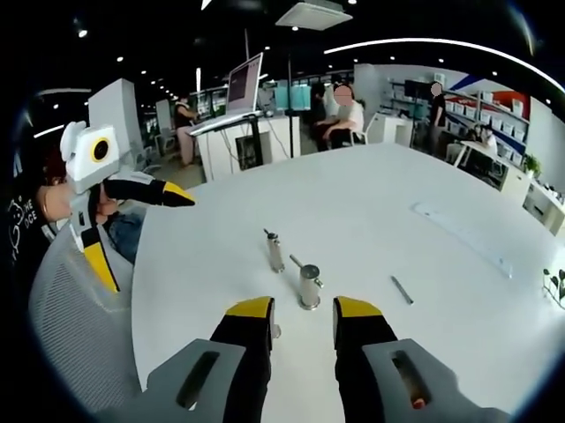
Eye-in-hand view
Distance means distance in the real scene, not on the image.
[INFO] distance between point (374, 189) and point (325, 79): 528.8 centimetres
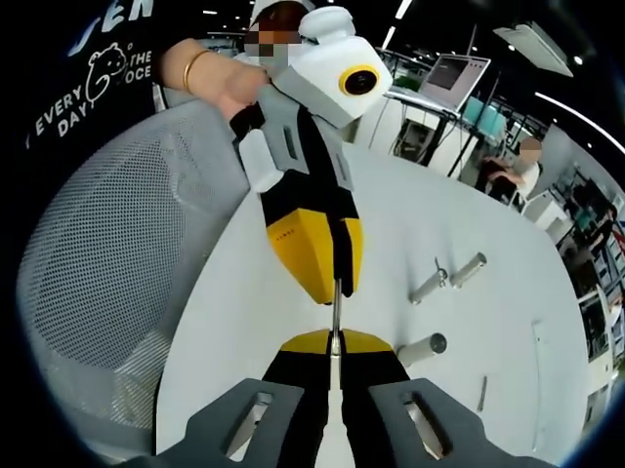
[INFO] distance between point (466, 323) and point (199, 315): 32.5 centimetres
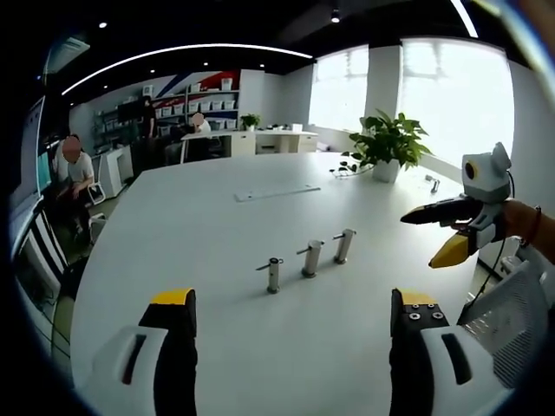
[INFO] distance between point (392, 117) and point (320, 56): 274.1 centimetres
